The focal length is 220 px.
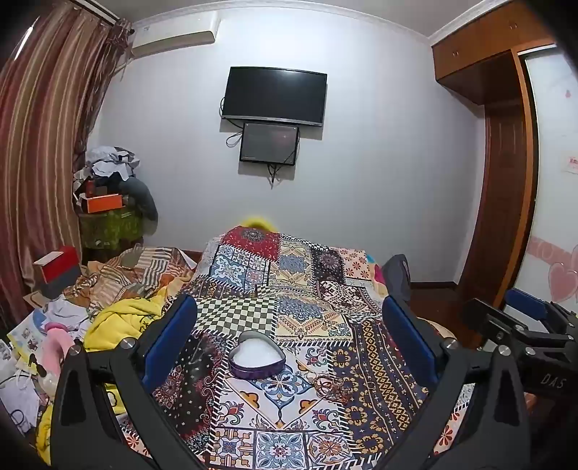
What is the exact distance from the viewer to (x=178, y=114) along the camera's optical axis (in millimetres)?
1420

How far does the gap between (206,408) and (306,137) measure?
5.326ft

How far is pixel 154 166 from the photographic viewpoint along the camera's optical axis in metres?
1.517

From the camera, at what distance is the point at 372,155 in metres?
1.564

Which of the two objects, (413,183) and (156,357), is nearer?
(156,357)

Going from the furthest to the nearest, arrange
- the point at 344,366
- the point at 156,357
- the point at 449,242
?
the point at 449,242 → the point at 344,366 → the point at 156,357

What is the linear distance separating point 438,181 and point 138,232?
2.615 meters

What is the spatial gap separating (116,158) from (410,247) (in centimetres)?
254.4

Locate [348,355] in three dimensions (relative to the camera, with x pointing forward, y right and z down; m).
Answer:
(0.401, 0.122, 0.254)

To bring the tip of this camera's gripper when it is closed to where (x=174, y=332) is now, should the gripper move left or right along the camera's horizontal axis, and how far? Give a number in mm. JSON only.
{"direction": "left", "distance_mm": 51}

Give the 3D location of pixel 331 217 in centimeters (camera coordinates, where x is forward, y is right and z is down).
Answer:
(169.6, 32.3, -12.4)

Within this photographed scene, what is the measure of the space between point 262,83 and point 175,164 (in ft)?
2.984

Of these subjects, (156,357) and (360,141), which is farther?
(360,141)

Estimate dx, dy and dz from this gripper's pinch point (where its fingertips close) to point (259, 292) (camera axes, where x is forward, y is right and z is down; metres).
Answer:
(0.565, -0.099, 0.157)

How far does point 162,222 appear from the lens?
5.425 feet

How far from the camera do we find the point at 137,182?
1.360 metres

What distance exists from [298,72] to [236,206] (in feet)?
3.726

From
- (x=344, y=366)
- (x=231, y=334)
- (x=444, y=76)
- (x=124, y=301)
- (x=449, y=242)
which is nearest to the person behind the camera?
(x=344, y=366)

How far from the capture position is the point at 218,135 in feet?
4.894

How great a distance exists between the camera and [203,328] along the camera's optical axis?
1.347 feet

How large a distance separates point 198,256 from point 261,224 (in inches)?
26.76

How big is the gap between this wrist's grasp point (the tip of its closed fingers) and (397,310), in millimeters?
64

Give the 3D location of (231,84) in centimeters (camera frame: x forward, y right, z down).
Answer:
(132.4, -42.7, -108.6)

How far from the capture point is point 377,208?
1.683 m

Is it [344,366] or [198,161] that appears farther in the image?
[198,161]

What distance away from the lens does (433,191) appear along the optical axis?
1.649m

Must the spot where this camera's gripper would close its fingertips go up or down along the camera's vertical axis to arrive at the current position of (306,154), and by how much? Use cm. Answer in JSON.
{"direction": "up", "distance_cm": 61.3}
